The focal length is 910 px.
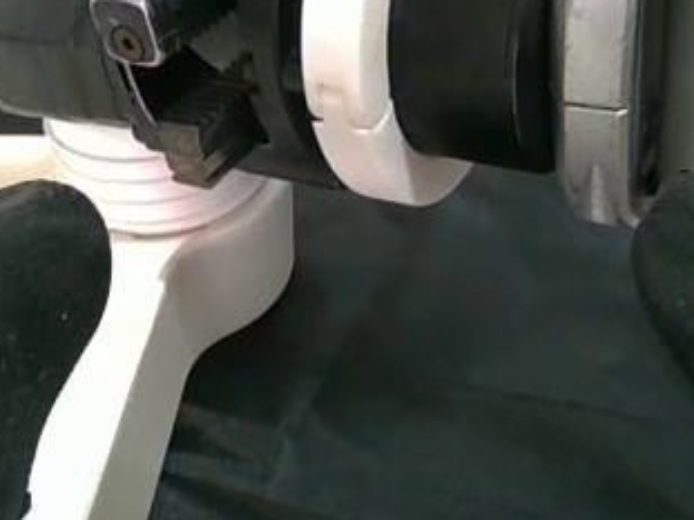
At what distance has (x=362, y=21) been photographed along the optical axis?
0.375 feet

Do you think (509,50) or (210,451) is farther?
(210,451)

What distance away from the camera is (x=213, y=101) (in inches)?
5.19

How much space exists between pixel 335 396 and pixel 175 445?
37 millimetres

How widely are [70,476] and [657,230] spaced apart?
107mm

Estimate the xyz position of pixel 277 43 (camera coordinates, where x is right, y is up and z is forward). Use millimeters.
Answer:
(-10, 31, 125)

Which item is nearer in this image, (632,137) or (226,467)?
(632,137)

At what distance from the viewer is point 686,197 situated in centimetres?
9.1

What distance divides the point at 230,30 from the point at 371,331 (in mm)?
105

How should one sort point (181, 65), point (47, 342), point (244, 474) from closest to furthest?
point (47, 342) < point (181, 65) < point (244, 474)

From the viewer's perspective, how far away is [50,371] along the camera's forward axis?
8.8 centimetres

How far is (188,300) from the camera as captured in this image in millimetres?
191

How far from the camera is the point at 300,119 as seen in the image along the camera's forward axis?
0.424 feet

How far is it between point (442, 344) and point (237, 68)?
103mm

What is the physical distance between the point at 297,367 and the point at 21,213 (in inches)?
5.25

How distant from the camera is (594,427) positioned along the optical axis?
0.643 ft

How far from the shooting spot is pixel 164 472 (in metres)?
0.188

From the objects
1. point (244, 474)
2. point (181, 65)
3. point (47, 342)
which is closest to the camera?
point (47, 342)

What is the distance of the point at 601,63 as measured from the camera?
0.348 feet

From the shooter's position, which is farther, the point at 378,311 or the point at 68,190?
the point at 378,311

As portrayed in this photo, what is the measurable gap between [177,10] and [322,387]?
110 millimetres

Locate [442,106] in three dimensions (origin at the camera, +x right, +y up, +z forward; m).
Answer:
(0.013, 0.020, 0.118)

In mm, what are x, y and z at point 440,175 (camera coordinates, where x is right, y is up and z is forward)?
(14, 13, 136)
